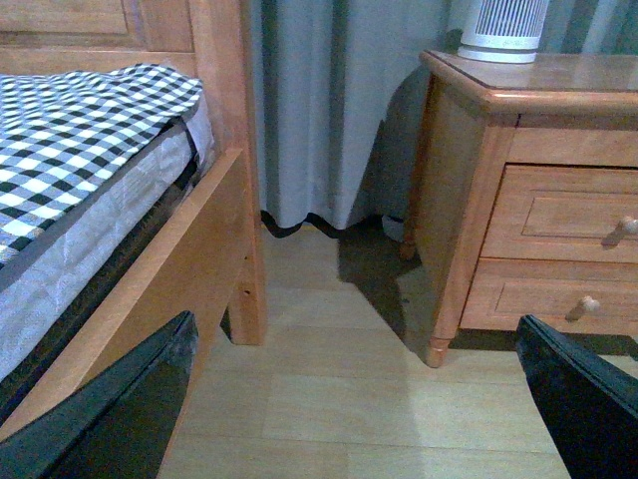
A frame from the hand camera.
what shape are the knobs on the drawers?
round
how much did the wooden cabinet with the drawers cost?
i can't tell its price from a photo.
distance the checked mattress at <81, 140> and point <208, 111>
238 millimetres
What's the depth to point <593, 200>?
520 millimetres
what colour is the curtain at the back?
the curtain is a greyish blue.
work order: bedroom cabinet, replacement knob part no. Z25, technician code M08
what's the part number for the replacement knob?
Z25
